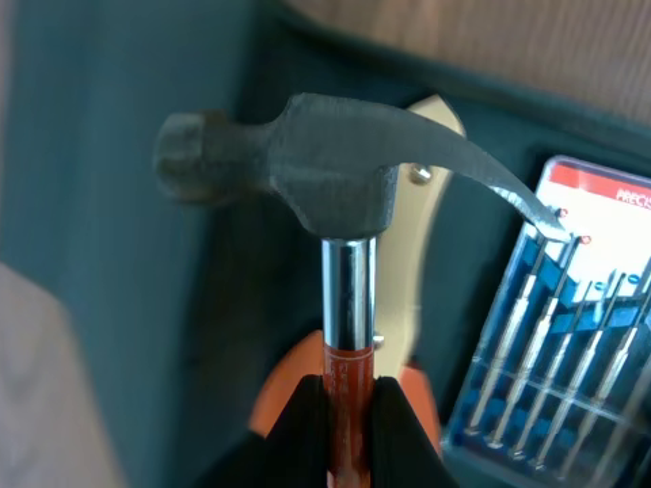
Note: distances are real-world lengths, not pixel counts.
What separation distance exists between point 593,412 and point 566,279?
0.057 m

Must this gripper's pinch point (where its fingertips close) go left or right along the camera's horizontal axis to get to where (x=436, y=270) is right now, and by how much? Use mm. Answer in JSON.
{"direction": "right", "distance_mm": 44}

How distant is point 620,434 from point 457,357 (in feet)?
0.230

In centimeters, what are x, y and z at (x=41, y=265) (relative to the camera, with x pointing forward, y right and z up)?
(31.0, -19.3, -1.4)

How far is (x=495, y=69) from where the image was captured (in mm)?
174

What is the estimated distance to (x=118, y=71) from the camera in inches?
10.05

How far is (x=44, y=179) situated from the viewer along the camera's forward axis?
0.295 metres

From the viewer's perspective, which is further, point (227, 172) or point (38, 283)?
point (38, 283)

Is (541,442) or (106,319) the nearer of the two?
(541,442)

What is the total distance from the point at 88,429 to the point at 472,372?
0.272m

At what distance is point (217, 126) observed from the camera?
77 mm

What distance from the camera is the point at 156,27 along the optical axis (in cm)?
24.1

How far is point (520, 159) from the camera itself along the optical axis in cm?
17.2

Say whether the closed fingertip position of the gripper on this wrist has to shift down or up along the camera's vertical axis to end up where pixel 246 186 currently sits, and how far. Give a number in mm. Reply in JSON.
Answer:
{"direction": "up", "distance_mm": 44}

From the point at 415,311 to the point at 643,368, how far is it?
9.2 centimetres

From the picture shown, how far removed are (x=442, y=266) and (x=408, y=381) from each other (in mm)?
53

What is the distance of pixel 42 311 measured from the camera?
31.8cm

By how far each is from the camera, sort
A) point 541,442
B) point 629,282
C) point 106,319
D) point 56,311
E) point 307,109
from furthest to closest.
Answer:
point 56,311 > point 106,319 > point 541,442 > point 629,282 > point 307,109

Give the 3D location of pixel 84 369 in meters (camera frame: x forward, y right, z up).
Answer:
(0.308, -0.163, -0.085)

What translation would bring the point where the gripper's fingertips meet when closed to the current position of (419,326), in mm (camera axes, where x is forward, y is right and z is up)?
(106, 38, -4)

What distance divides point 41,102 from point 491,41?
27.0 cm

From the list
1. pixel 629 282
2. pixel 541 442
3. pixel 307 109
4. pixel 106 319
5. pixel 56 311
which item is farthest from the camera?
pixel 56 311

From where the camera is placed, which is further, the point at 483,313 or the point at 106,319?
the point at 106,319

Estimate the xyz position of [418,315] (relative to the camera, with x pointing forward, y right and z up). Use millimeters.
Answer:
(200, 43, -33)

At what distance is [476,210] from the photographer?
18.2 centimetres

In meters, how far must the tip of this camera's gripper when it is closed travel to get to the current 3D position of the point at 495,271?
0.112

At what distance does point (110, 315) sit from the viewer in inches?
11.29
